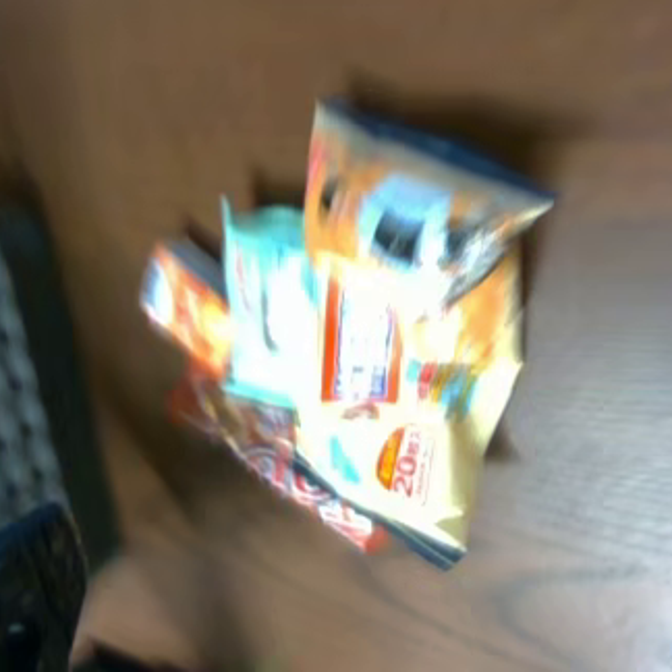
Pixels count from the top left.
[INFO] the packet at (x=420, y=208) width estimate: 6.7 cm
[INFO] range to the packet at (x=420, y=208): 28.9 cm
